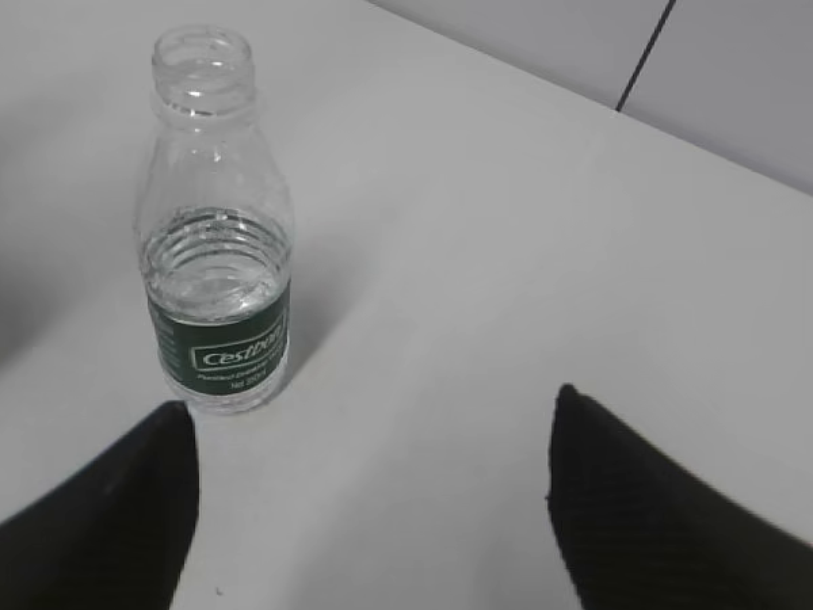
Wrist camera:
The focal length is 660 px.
* **the bottle at (217, 271) left/right of gripper:** Left
* **jaw tips to the bottle at (217, 271) forward along the approach axis:** 0.12 m
